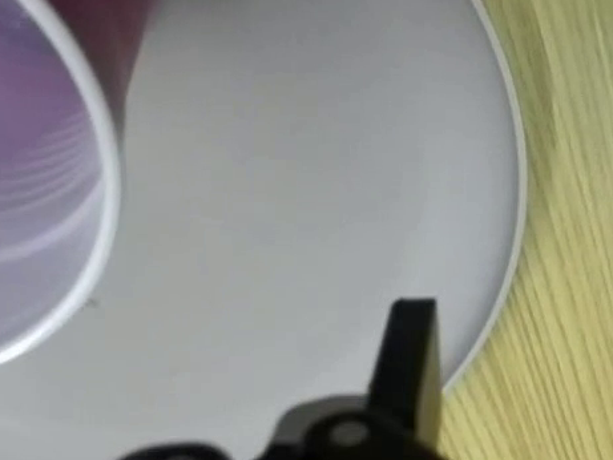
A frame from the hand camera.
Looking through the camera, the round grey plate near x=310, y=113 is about 0.290m away.
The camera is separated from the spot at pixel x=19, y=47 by 0.282m.
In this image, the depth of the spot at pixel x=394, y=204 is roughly 0.302m.
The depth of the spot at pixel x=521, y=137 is 0.273m.
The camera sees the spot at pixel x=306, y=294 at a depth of 0.324m.
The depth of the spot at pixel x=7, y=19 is 0.281m.
